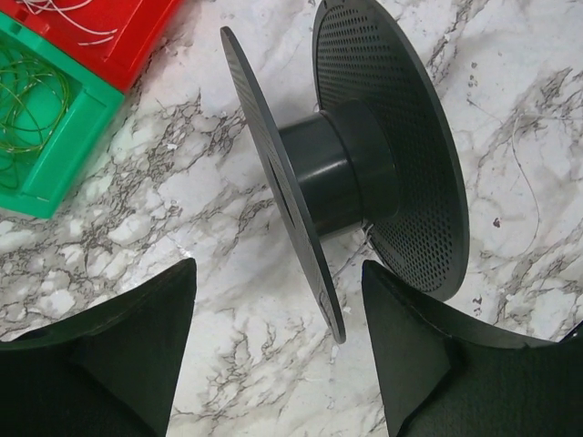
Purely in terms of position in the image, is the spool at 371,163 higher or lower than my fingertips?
higher

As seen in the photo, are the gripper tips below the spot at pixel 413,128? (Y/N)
Y

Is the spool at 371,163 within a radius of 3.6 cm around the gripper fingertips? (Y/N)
N

